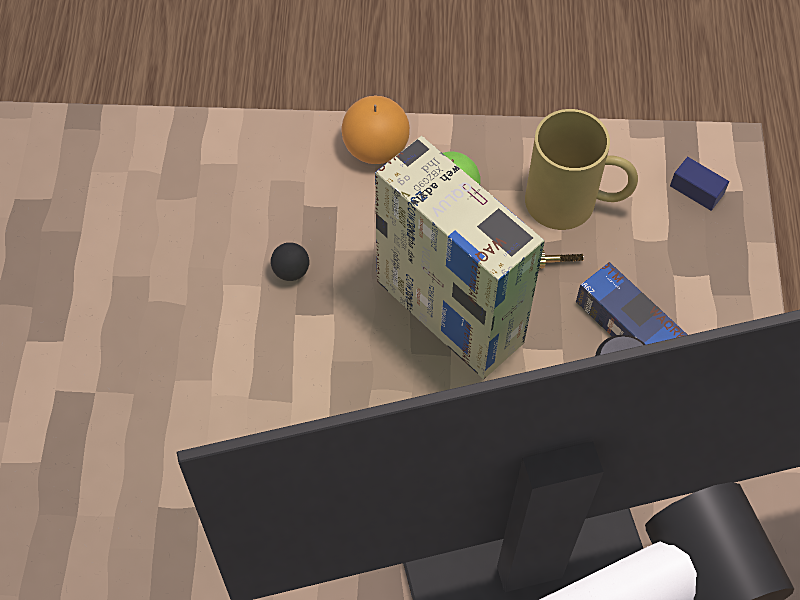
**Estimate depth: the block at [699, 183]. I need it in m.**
1.41 m

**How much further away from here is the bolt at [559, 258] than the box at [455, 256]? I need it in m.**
0.19 m

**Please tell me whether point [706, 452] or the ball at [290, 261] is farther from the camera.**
The ball at [290, 261]

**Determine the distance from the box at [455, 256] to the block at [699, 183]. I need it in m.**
0.36 m

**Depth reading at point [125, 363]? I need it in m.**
1.33 m

